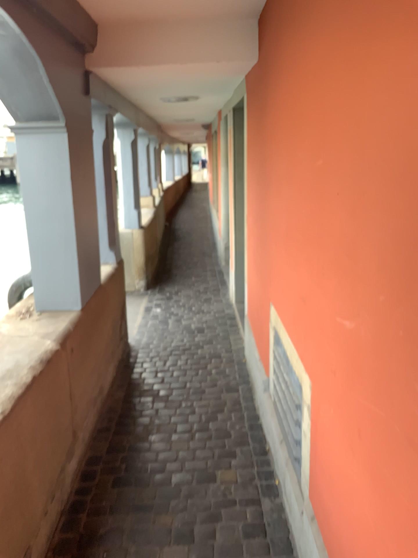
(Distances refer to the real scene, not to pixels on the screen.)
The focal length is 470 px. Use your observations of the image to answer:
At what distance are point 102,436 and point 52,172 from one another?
4.82 ft

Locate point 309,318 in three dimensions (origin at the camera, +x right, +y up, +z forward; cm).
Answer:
(36, -16, 164)

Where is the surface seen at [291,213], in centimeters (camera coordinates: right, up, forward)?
(34, 24, 188)

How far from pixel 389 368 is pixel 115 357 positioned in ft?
8.89

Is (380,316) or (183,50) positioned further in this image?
(183,50)

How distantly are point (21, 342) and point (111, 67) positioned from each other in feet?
5.25

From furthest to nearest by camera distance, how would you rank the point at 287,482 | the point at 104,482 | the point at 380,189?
the point at 104,482, the point at 287,482, the point at 380,189

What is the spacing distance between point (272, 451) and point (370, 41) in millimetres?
1928

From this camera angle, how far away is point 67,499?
6.95 ft

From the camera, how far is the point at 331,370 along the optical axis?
4.46 ft

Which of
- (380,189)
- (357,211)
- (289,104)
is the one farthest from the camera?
(289,104)

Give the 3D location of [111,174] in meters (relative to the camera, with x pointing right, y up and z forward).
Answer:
(-0.71, 0.72, 3.44)

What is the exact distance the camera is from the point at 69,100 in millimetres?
2281

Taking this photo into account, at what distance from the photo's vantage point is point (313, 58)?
1439 mm

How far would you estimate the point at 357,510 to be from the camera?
1.14m

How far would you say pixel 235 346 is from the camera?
385cm

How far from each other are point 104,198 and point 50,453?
1968 millimetres

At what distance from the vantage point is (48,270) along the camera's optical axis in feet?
8.21

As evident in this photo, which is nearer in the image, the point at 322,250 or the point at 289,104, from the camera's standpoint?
the point at 322,250

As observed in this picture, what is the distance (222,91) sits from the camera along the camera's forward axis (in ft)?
12.7

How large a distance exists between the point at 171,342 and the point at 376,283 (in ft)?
10.4

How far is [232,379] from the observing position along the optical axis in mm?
3268

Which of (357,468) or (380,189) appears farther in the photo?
(357,468)
